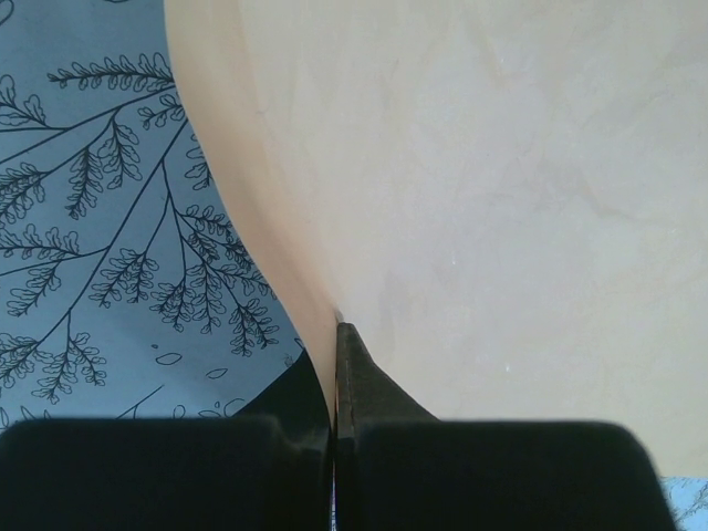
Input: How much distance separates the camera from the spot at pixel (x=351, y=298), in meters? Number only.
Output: 0.154
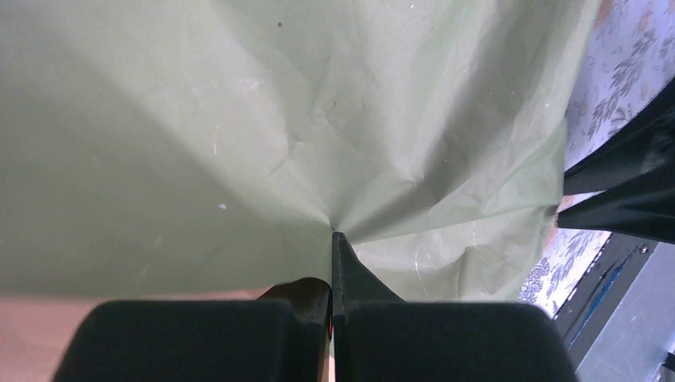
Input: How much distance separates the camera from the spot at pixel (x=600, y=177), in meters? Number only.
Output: 0.226
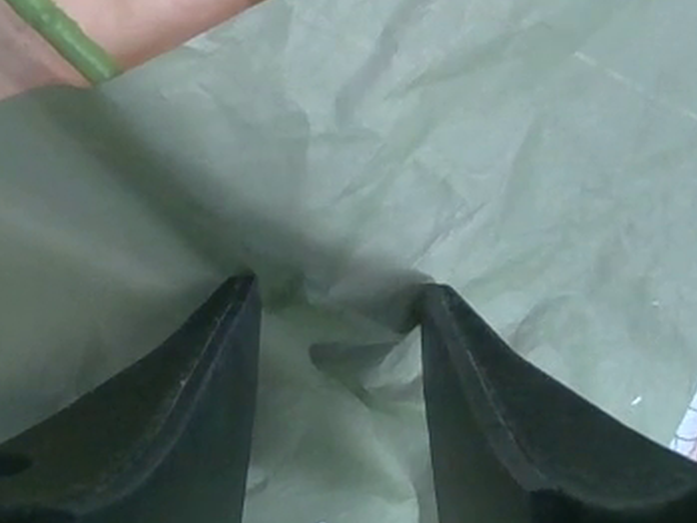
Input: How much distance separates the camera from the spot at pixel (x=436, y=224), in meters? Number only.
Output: 0.153
